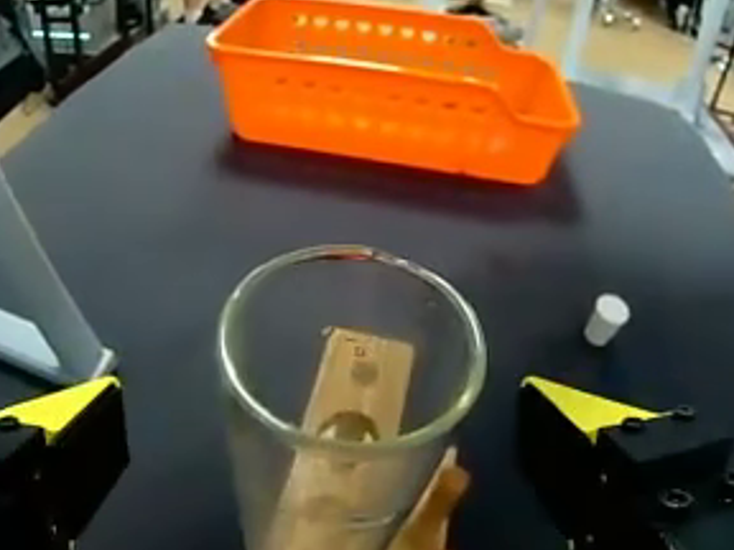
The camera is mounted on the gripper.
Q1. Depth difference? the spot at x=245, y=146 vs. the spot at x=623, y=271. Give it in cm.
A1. about 6.1 cm

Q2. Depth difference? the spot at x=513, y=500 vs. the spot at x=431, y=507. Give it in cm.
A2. about 5.3 cm

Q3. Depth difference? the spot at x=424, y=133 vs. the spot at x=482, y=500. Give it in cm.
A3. about 16.0 cm

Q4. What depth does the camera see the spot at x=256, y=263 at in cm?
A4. about 33.7 cm

